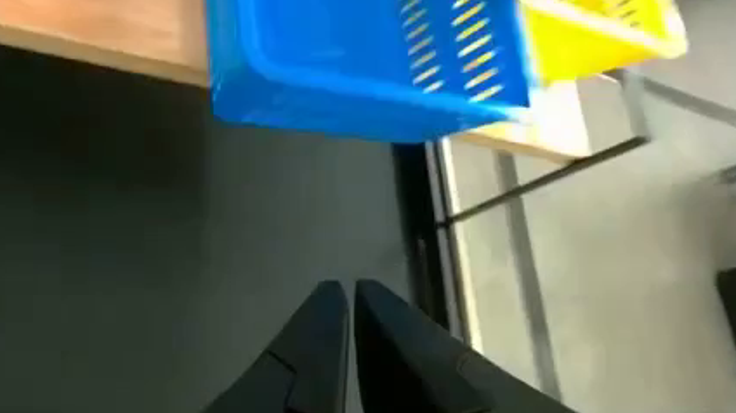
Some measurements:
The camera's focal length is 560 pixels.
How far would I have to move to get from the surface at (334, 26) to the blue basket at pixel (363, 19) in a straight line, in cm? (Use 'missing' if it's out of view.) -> 1.7 cm.
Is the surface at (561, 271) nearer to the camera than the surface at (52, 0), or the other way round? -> The surface at (52, 0).
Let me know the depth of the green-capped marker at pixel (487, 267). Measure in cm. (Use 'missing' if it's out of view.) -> missing
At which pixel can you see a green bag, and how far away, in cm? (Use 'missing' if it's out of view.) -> missing
